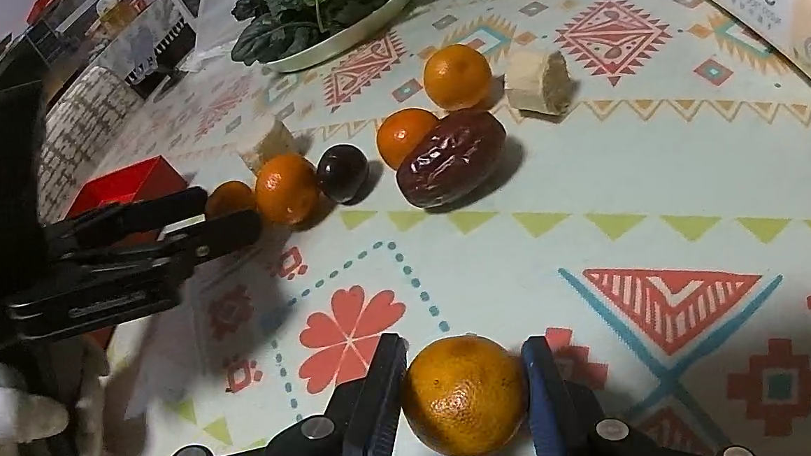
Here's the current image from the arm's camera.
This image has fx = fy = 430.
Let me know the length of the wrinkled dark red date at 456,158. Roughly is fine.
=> ~0.05 meters
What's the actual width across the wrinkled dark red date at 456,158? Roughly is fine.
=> ~0.03 meters
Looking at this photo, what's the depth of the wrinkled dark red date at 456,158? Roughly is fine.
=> ~0.17 meters
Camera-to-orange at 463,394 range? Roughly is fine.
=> ~0.10 meters
